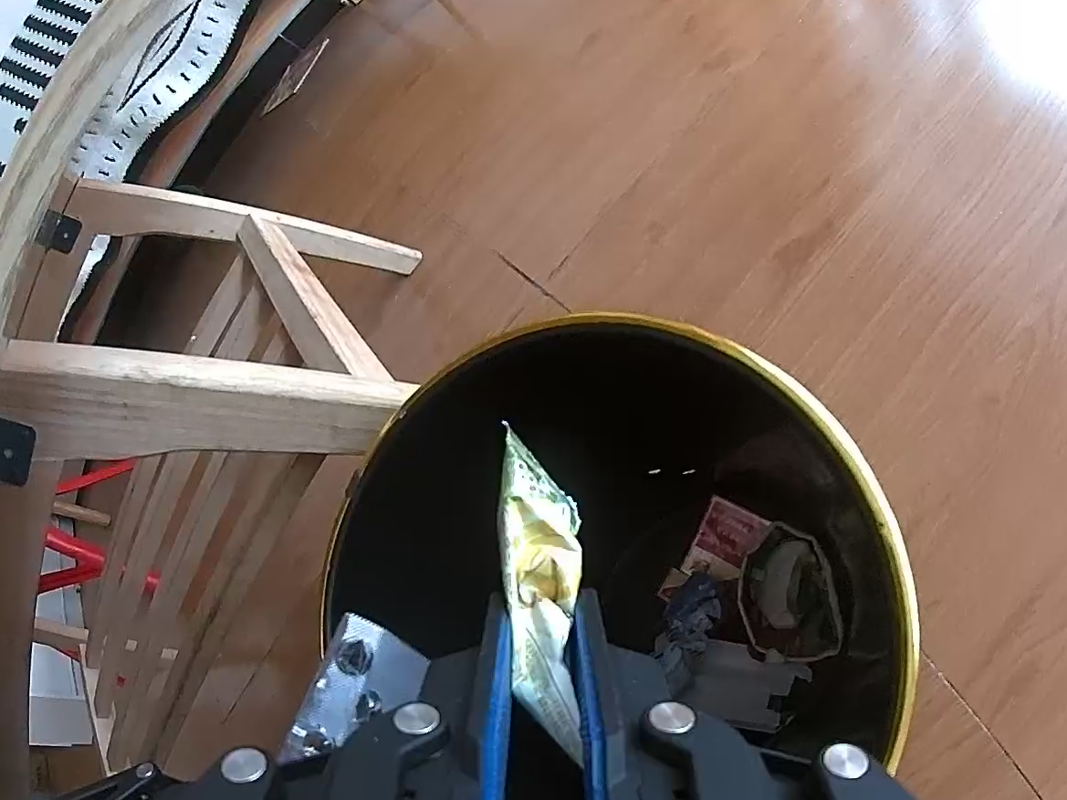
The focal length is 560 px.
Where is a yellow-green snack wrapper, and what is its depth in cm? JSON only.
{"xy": [540, 572], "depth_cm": 12.3}
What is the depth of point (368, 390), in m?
0.293
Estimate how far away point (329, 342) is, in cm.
32.6
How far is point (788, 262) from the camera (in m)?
0.441
